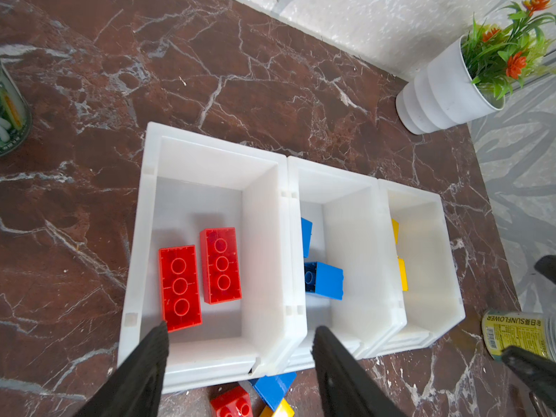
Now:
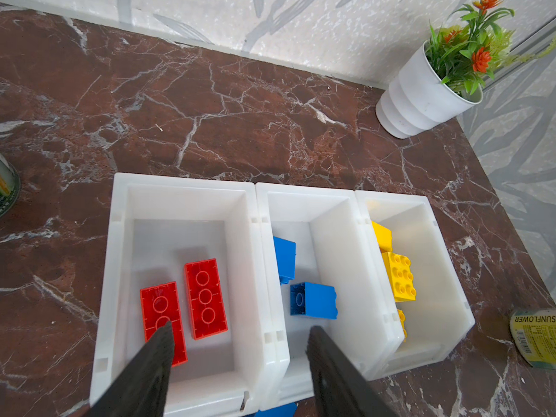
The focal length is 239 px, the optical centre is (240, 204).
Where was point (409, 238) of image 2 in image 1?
[417, 233]
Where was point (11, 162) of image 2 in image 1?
[22, 92]
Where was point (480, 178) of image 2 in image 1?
[478, 185]
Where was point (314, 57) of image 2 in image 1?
[344, 33]
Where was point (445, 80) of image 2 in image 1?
[476, 80]
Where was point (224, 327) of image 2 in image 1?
[238, 295]
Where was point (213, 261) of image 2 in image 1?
[232, 230]
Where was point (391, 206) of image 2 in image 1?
[405, 199]
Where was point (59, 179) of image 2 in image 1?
[75, 121]
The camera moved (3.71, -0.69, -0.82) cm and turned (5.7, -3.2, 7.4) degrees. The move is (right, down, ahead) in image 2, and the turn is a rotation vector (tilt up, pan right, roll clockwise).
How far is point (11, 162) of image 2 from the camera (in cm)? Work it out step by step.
Same point in image 1: (22, 92)
Lens distortion: small, but non-square pixels can throw off triangulation
Estimated depth ≈ 23.8 cm
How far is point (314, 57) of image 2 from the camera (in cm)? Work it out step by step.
Same point in image 1: (344, 33)
Lens distortion: small, but non-square pixels can throw off triangulation
Estimated depth ≈ 48.8 cm
